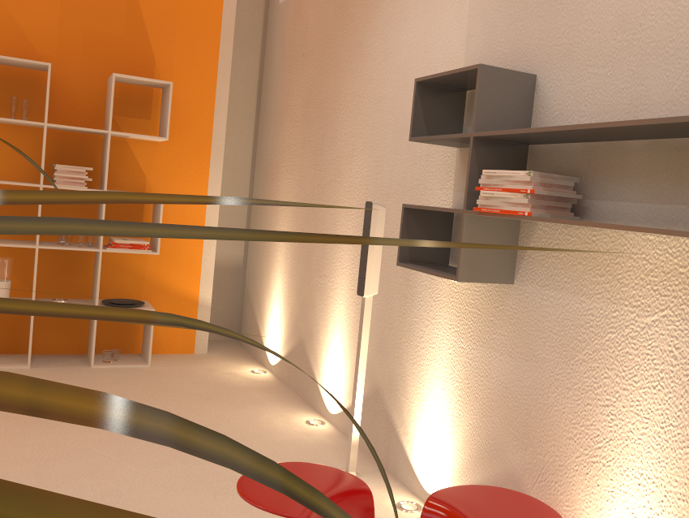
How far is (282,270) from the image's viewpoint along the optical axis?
520 centimetres

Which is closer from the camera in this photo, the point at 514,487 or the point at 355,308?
the point at 514,487

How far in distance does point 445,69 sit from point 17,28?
324cm

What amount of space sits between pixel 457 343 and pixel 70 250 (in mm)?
3298

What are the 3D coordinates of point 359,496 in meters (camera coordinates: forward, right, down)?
(2.18, 0.05, 0.71)

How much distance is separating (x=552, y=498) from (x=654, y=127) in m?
1.31

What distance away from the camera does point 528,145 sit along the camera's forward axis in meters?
2.67

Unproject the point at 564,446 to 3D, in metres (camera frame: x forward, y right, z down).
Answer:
(2.42, 0.74, 0.63)

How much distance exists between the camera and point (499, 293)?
2.79 m

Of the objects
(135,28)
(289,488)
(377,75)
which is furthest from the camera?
(135,28)

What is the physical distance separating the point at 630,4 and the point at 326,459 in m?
2.52

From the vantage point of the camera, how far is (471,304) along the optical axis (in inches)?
117

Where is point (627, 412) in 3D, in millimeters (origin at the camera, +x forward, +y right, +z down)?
(2169, 860, 464)

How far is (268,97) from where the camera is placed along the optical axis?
5.75 m

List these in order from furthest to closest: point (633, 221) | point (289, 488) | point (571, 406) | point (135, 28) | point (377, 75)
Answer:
point (135, 28) → point (377, 75) → point (571, 406) → point (633, 221) → point (289, 488)

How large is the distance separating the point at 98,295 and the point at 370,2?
265 centimetres

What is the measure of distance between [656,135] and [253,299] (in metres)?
4.19

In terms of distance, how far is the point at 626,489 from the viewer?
2161 millimetres

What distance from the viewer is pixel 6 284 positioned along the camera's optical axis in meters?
4.82

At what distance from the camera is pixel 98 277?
493 centimetres

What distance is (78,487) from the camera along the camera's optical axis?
3.09 metres

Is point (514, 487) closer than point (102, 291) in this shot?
Yes

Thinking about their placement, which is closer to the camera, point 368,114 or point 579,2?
point 579,2
